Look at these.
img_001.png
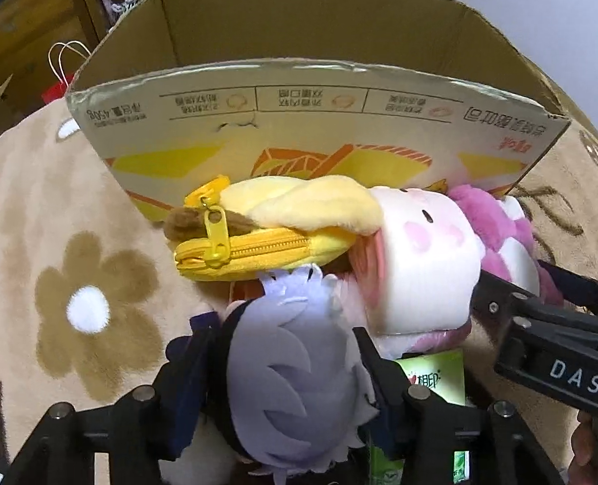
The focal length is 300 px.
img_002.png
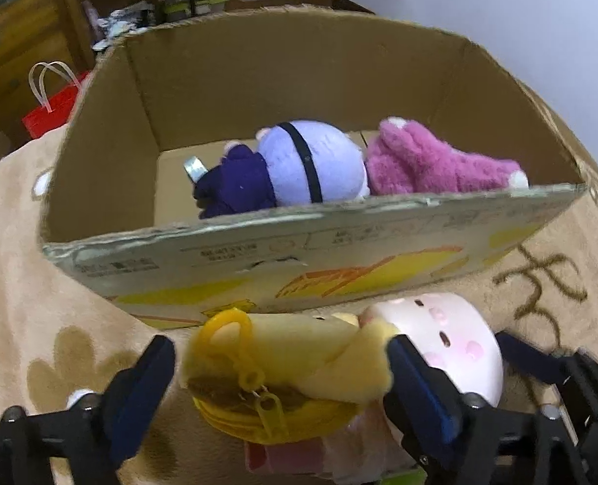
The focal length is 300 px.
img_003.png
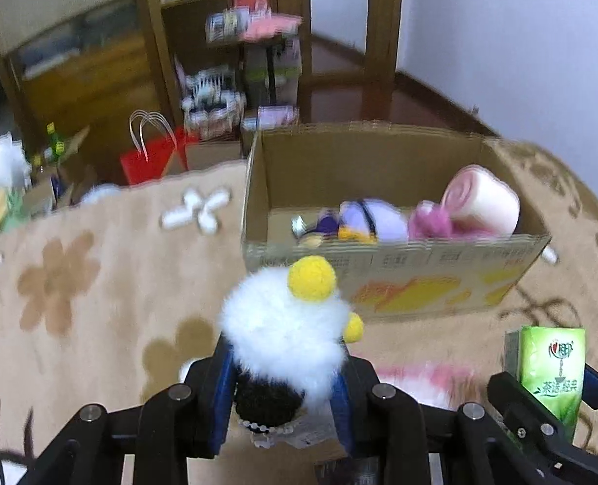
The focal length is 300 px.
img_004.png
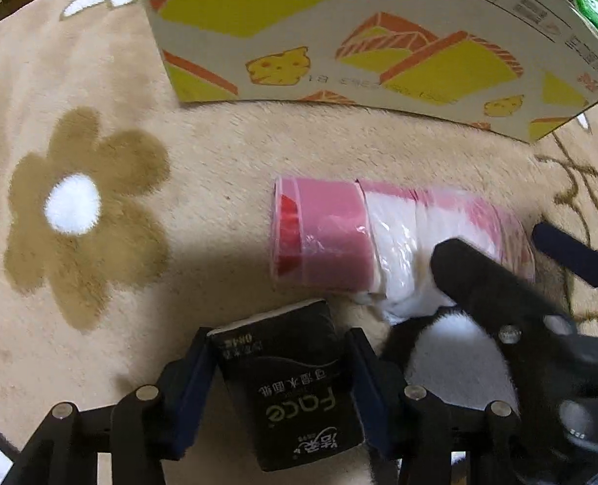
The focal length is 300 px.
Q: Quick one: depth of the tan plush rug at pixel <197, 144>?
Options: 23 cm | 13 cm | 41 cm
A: 13 cm
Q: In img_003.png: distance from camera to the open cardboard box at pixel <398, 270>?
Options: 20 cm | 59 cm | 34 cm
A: 20 cm
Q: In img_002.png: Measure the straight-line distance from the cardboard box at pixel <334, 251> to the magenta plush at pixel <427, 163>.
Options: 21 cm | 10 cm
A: 10 cm
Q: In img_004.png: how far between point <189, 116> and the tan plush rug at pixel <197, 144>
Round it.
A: 2 cm
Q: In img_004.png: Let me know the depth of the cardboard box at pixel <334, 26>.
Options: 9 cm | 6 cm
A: 9 cm
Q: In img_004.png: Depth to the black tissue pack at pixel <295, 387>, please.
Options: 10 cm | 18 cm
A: 10 cm
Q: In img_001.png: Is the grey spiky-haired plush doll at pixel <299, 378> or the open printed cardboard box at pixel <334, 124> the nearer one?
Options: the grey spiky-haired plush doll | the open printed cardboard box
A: the grey spiky-haired plush doll
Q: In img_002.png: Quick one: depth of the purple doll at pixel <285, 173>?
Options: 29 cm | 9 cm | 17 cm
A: 17 cm
